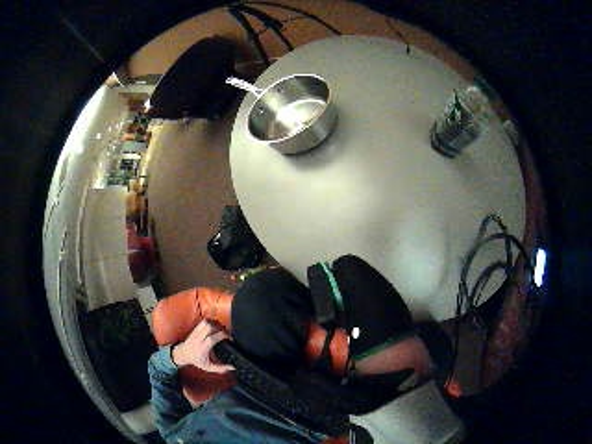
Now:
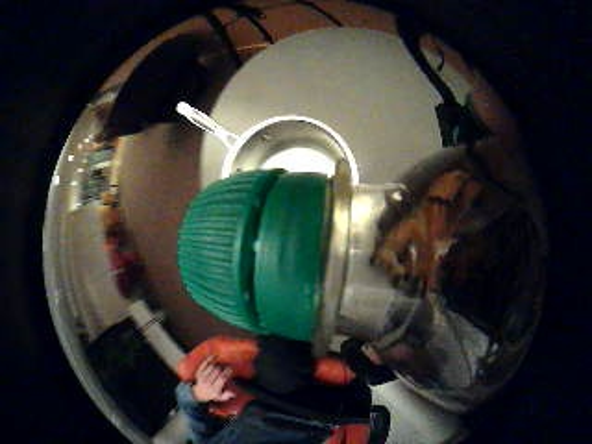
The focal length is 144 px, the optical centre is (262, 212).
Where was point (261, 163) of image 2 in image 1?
[277, 112]
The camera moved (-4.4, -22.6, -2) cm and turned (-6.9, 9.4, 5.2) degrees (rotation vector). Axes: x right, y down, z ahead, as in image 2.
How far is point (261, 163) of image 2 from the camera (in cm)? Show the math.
In image 1: (277, 112)
Lens distortion: too large to triangulate
Estimated depth ≈ 37.0 cm
